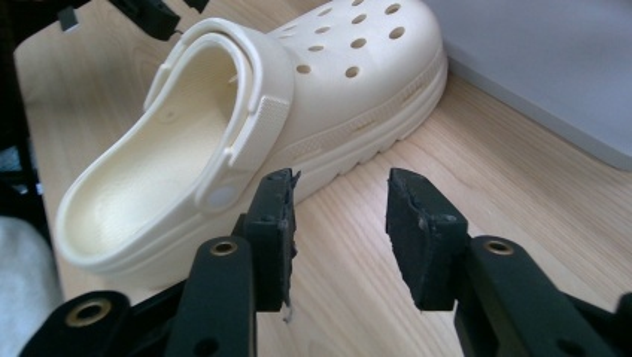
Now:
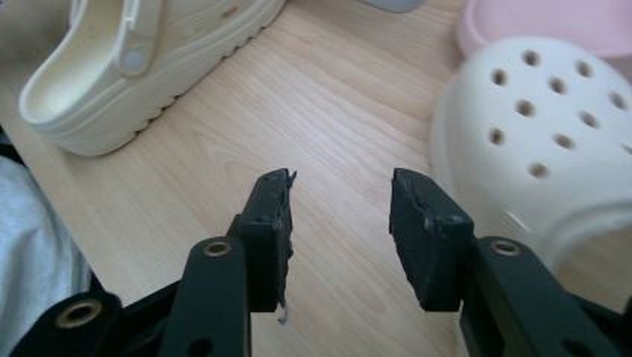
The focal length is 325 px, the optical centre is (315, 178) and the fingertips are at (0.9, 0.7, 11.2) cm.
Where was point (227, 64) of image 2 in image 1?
[337, 184]
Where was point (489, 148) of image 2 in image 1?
out of view
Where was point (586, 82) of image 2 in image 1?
out of view
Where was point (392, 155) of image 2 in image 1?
out of view
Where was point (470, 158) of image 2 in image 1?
out of view
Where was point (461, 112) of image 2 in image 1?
out of view
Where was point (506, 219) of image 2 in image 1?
out of view
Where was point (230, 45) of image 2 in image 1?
[350, 162]
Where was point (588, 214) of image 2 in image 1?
out of view
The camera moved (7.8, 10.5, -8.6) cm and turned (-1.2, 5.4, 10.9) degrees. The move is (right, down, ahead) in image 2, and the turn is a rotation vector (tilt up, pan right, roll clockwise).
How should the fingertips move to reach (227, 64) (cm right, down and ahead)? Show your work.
In image 1: (337, 184)
Lens distortion: small
With the camera's turn undone = (337, 184) rotated by (1.2, -5.4, -10.9) degrees = (307, 176)
Disparity in y = 176 - 64 = 112 px
Pixels from centre = 176 - 178 = -2 px
Depth = (focal length × move down - pixels from centre × move ahead) / disparity = (325 × 10.5 - (-2) × (-8.6)) / 112 = (3412.5 - 17.2) / 112 = 3395.3 / 112 = 30.3 cm
Right of the camera = (x - centre x) × depth / focal length = (227 - 315) × 30.3 / 325 = -8.2 cm
Down from the camera = (y - centre y) × depth / focal length = (64 - 178) × 30.3 / 325 = -10.6 cm
From the fingertips = (right, down, depth) - fingertips = (-8.2, -10.6, 30.3) - (0.9, 0.7, 11.2) = (-9.1, -11.3, 19.1) cm
Would the fingertips close on that exact spot? no
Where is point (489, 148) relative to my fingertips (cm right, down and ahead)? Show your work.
In image 1: out of view, so can't triangulate
Estimated depth ≈ 15.2 cm
Right of the camera = (x - centre x) × depth / focal length = (489 - 315) × 15.2 / 325 = 8.1 cm
Down from the camera = (y - centre y) × depth / focal length = (148 - 178) × 15.2 / 325 = -1.4 cm
From the fingertips = (right, down, depth) - fingertips = (8.1, -1.4, 15.2) - (0.9, 0.7, 11.2) = (7.2, -2.1, 4.0) cm
Would the fingertips close on that exact spot? no
